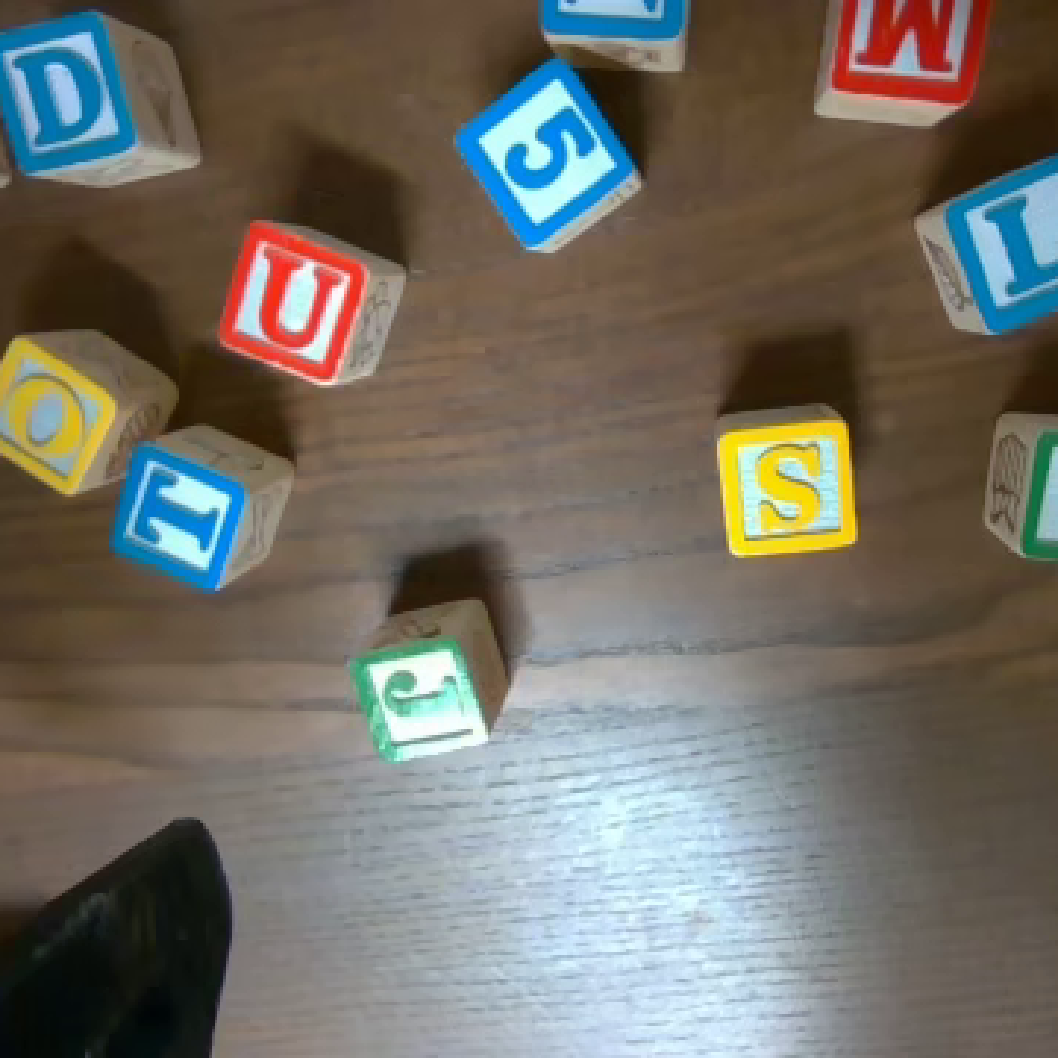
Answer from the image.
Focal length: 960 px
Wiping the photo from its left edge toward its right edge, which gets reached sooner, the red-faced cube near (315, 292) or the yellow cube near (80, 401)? The yellow cube
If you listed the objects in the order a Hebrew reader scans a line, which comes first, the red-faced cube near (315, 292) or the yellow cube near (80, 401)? The red-faced cube
